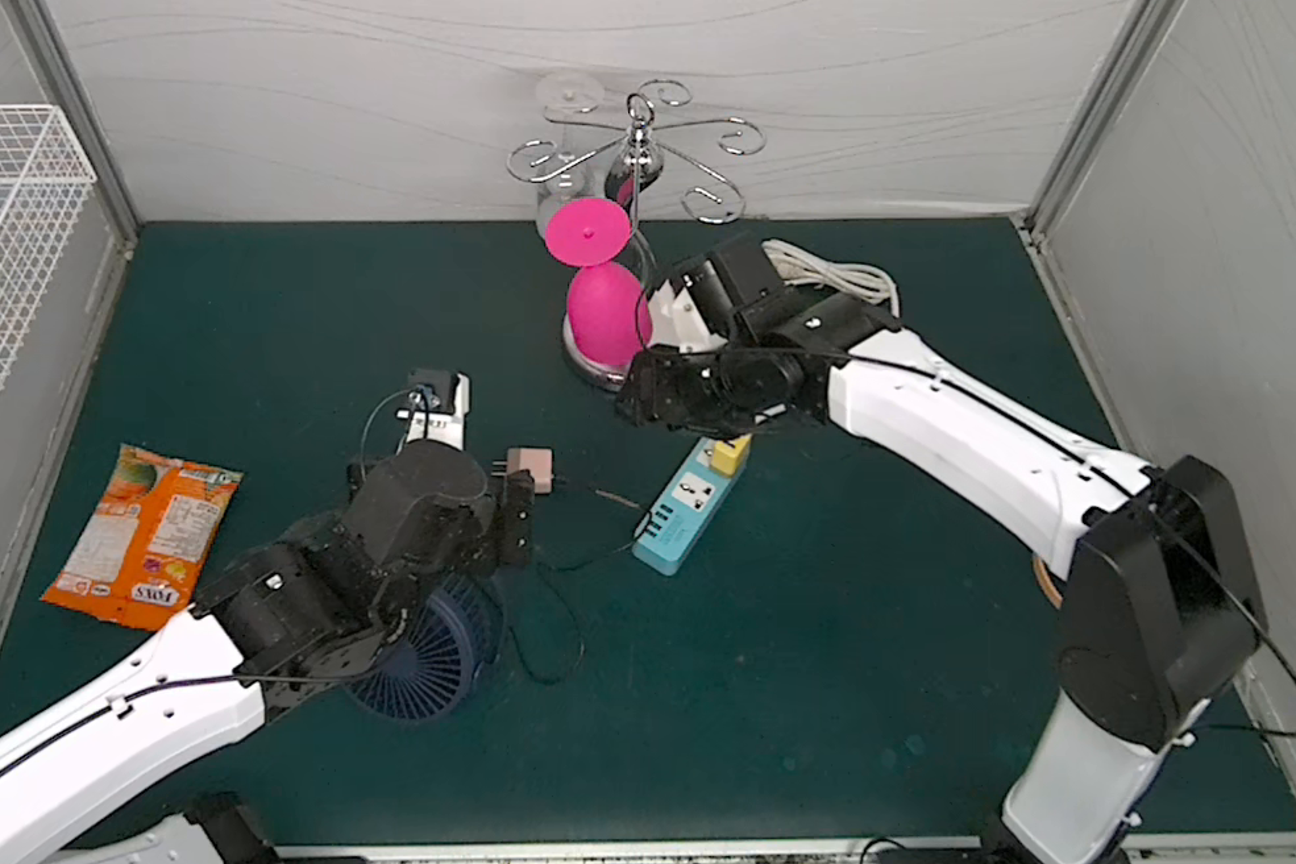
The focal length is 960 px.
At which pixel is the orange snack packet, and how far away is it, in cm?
(152, 528), 93.5 cm
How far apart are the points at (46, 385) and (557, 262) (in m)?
0.65
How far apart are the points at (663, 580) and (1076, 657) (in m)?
0.47
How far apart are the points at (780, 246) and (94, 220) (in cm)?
86.7
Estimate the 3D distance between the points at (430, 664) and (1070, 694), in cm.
47.1
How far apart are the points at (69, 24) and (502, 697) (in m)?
0.84
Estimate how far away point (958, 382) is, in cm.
58.0
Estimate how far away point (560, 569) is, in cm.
93.3
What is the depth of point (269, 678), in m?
0.50
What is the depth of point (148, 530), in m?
0.93
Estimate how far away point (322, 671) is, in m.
0.52
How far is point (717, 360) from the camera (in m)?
0.76
